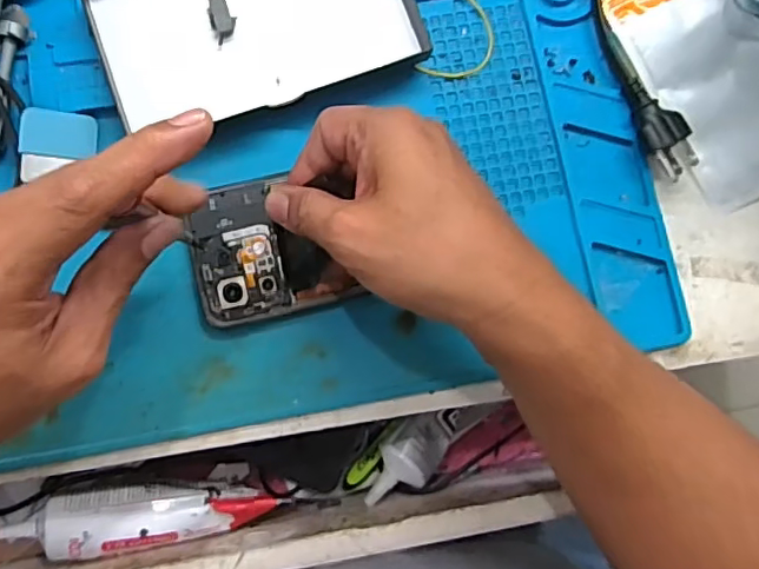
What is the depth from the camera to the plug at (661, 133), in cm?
38.1
